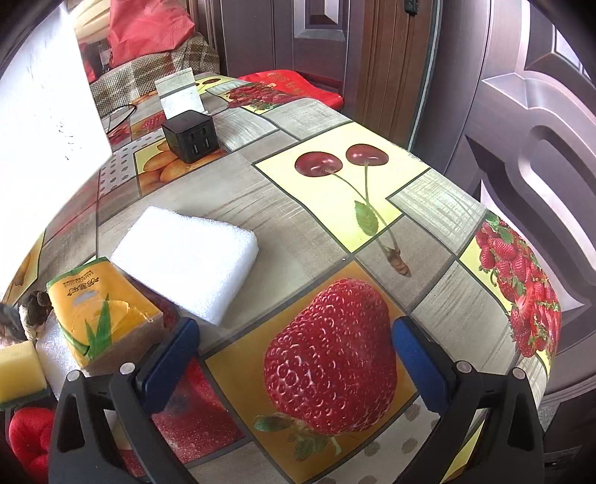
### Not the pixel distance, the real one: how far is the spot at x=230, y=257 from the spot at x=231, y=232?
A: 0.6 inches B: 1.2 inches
A

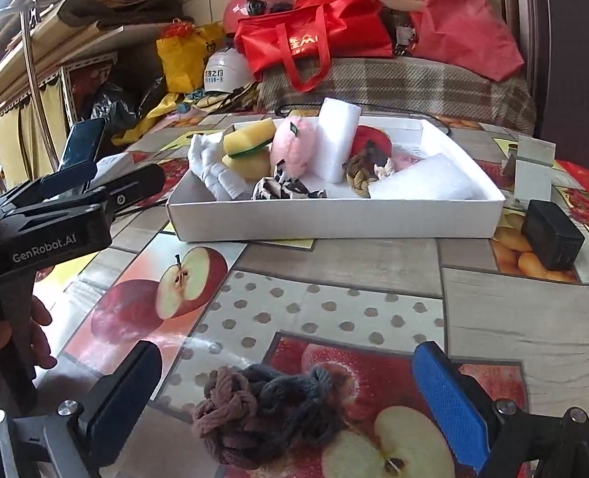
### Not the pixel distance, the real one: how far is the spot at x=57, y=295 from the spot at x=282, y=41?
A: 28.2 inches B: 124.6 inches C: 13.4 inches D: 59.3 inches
A

